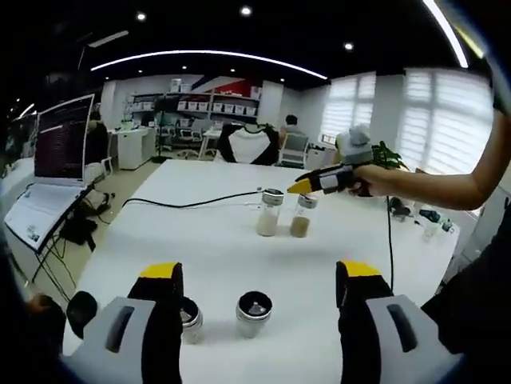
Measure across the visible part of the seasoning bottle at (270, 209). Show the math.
Physical span ≈ 13.2 cm
Opposite edges: (265, 236), (274, 189)
Span in pixels = √((274 - 265)² + (236 - 189)²) = 48 px
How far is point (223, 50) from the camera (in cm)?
269.8
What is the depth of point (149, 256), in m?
0.294
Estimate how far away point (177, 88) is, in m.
3.824
